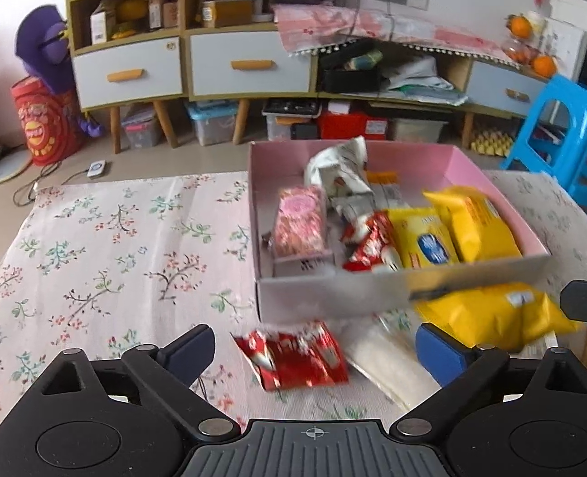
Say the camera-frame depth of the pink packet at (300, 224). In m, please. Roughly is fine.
approx. 0.25 m
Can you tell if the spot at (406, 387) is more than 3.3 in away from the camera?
yep
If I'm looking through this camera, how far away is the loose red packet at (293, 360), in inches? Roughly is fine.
approx. 8 in
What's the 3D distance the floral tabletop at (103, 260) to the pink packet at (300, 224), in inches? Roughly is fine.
approx. 7 in
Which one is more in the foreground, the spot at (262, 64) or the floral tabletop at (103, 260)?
the floral tabletop at (103, 260)
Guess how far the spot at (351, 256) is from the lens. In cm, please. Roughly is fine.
approx. 27 cm
